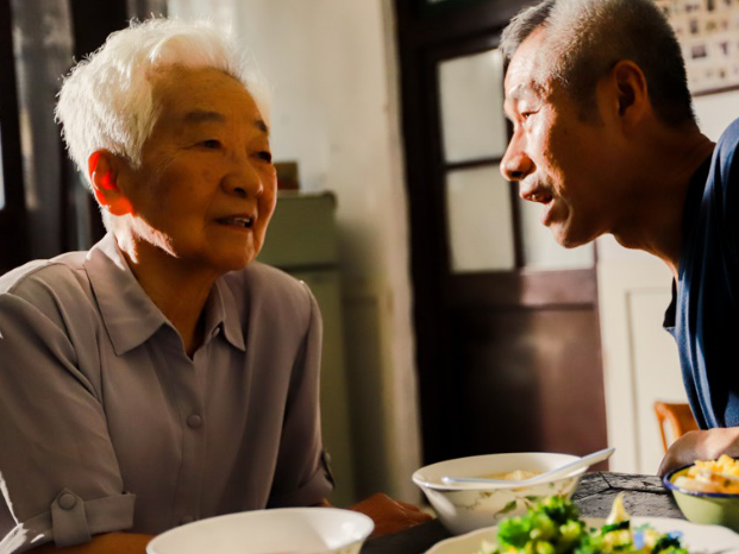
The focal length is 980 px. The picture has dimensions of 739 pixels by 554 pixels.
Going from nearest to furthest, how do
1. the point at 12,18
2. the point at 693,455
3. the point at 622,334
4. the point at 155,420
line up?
the point at 693,455 < the point at 155,420 < the point at 622,334 < the point at 12,18

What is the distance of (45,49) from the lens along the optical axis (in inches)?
168

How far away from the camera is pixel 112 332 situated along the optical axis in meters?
1.37

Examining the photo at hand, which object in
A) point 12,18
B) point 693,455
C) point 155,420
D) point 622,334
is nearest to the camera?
point 693,455

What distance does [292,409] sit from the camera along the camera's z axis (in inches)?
62.8

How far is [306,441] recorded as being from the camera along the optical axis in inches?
62.9

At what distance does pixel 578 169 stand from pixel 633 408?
228cm

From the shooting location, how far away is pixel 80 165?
158cm

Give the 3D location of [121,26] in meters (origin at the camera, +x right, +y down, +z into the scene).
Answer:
(-1.06, -1.07, 4.30)

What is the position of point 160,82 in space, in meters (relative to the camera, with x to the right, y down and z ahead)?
(-0.30, -0.28, 1.45)

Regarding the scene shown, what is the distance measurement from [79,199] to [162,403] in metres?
3.02

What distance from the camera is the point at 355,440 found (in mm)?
4571

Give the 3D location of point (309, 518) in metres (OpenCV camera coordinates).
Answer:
(-0.05, 0.22, 0.92)

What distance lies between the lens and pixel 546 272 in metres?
3.90

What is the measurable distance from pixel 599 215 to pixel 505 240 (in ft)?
8.84

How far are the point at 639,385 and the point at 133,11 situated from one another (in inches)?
110

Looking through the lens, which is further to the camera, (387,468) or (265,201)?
(387,468)

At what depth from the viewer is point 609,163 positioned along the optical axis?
136 centimetres

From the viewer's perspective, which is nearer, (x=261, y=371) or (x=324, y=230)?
(x=261, y=371)

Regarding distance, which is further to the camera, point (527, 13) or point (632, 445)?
point (632, 445)

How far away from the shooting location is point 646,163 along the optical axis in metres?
1.37

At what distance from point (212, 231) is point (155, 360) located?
0.20m

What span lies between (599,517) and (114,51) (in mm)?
967
